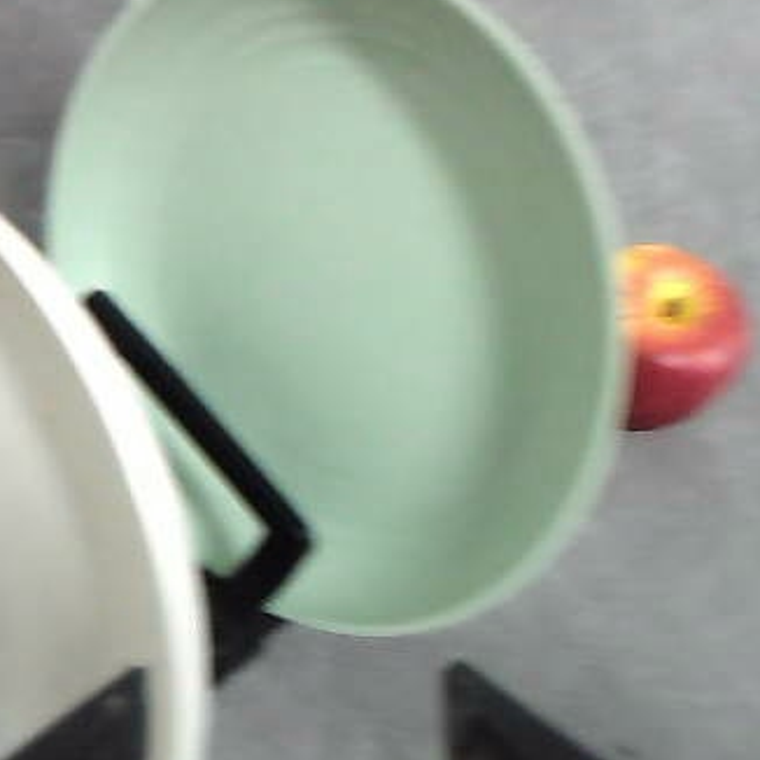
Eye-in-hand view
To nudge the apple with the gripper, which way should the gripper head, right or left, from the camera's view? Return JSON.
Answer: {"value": "right"}
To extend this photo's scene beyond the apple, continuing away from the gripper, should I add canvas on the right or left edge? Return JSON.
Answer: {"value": "right"}
